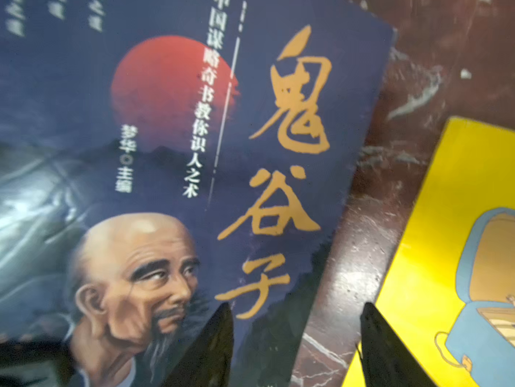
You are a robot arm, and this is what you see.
[request] Pretend the robot grabs the yellow cartoon book at x=513, y=300 and brings it to the dark portrait book at x=163, y=93. Does the gripper carry it left or right in the frame?
[reply] left
[request] Looking at the yellow cartoon book at x=513, y=300, would the dark portrait book at x=163, y=93 have to come closer to the camera or go farther from it to end up there?
[reply] farther
[request] Should the gripper be moved down or up in the picture so that it moves away from the dark portrait book at x=163, y=93?
[reply] down
